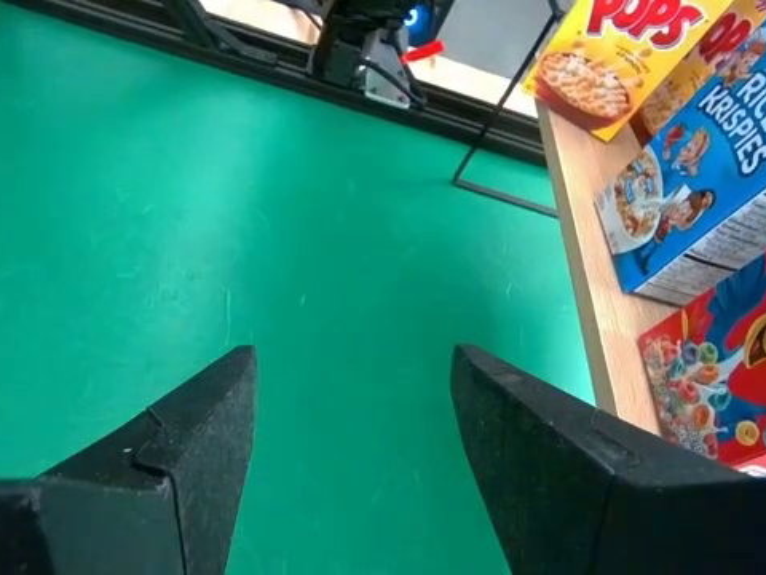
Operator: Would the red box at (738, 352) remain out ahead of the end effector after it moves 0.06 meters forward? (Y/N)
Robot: Y.
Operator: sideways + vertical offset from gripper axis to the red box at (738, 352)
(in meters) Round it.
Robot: Move the gripper 0.15 meters right and 0.04 meters down.
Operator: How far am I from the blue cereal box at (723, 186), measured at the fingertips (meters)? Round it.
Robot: 0.21 meters, roughly.
